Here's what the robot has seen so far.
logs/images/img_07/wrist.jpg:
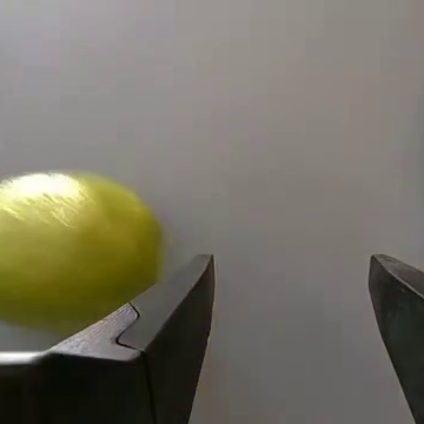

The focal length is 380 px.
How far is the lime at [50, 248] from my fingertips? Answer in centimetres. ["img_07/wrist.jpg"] The lime at [50, 248] sits 7.0 centimeters from the gripper's fingertips.
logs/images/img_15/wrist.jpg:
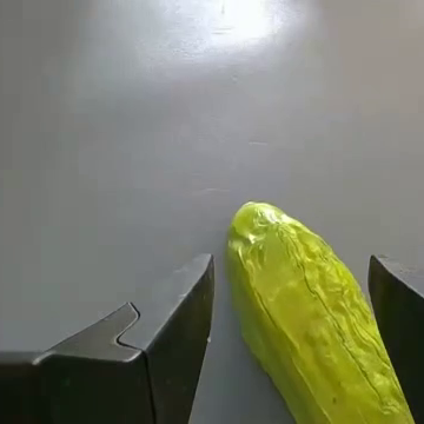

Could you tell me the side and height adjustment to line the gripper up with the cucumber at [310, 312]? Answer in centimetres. Getting the TCP in line with the cucumber at [310, 312] takes 0.4 centimeters to the right and 2.4 centimeters down.
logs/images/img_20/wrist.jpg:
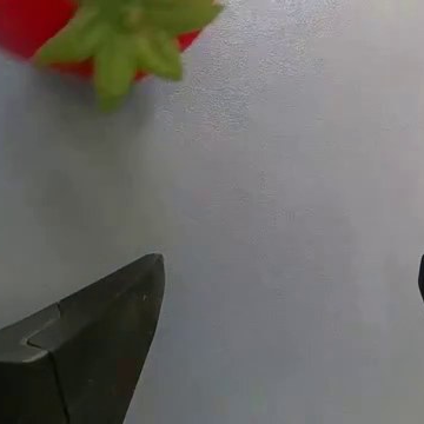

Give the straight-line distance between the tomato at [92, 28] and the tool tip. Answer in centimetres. Distance from the fingertips to the tomato at [92, 28]: 8.3 centimeters.
